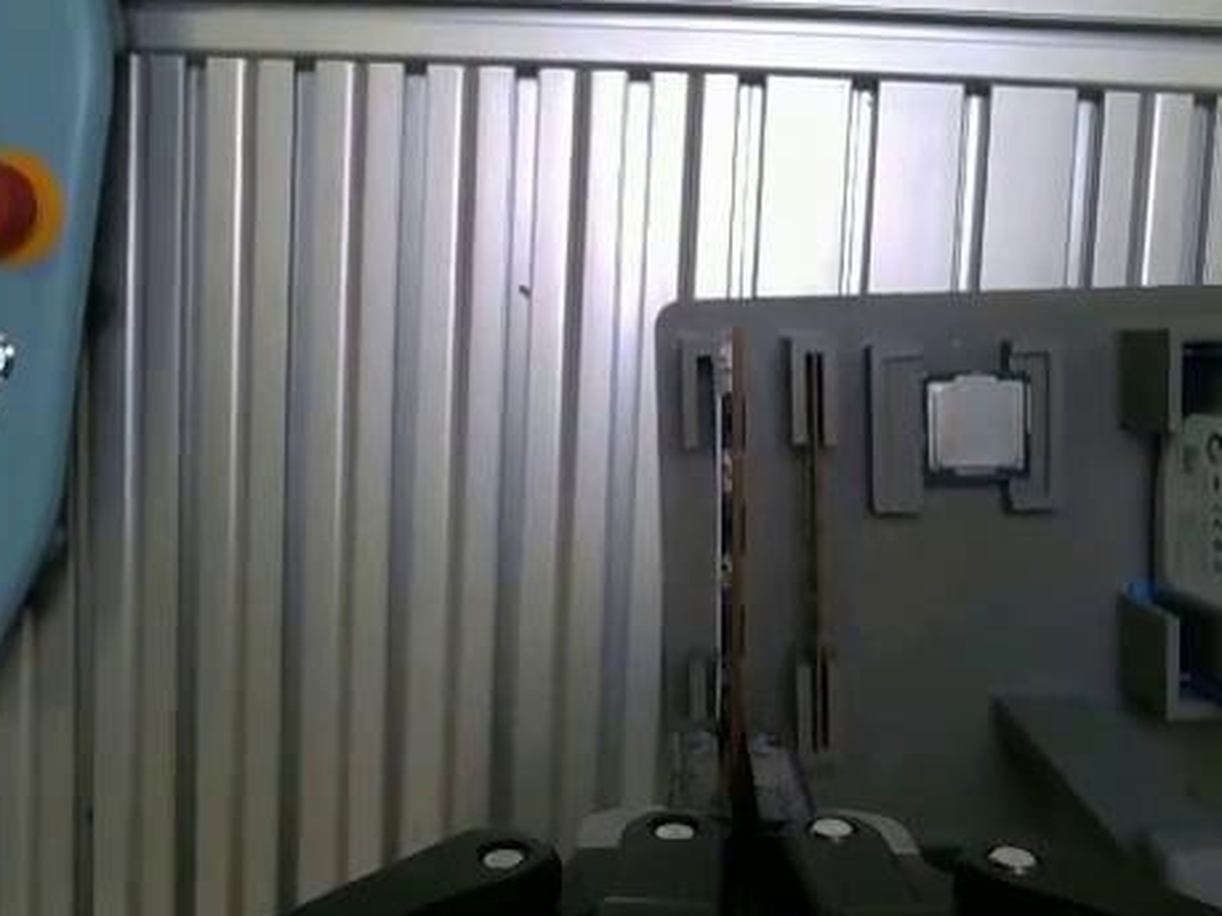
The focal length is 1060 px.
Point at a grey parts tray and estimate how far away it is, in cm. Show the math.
Position in the image: (981, 557)
Edge pixels: (953, 296), (964, 825)
Apparent size = √((964 - 953)² + (825 - 296)²) = 529 px
Real size ≈ 18.7 cm
Depth = focal length × real size / apparent size = 1060 × 18.7 / 529 = 37.5 cm
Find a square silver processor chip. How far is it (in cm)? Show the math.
Position in the image: (975, 411)
Edge pixels: (977, 374), (977, 477)
Apparent size = 477 - 374 = 103 px
Real size ≈ 3.5 cm
Depth = focal length × real size / apparent size = 1060 × 3.5 / 103 = 36.0 cm
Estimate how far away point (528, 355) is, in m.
0.372
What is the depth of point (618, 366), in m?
0.370
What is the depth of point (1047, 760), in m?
0.317
